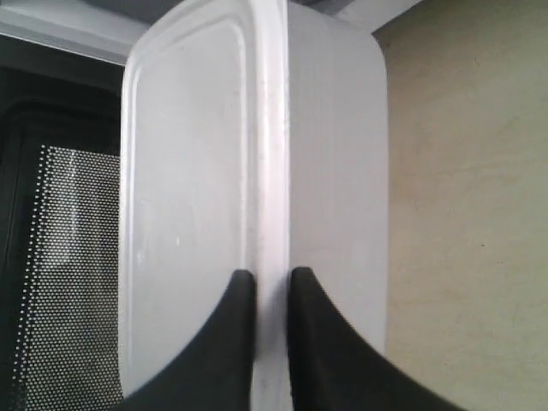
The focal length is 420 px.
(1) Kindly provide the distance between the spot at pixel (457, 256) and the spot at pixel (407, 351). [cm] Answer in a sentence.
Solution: A string stretched from the spot at pixel (457, 256) to the spot at pixel (407, 351) would measure 6.6 cm.
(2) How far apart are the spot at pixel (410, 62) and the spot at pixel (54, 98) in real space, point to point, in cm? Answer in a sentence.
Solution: Taking depth into account, the spot at pixel (410, 62) and the spot at pixel (54, 98) are 23.7 cm apart.
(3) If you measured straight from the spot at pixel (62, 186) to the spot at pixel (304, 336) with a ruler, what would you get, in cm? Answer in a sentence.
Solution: Between the spot at pixel (62, 186) and the spot at pixel (304, 336), the distance is 25.9 cm.
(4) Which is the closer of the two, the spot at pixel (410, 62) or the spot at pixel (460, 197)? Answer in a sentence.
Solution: Checking the spot at pixel (410, 62) against the spot at pixel (460, 197), the one with less depth is the spot at pixel (460, 197).
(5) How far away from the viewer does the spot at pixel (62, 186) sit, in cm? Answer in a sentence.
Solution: From the lens, the spot at pixel (62, 186) is about 29.2 cm away.
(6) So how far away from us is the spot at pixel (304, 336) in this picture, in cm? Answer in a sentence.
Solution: In this image, the depth of the spot at pixel (304, 336) is roughly 8.2 cm.
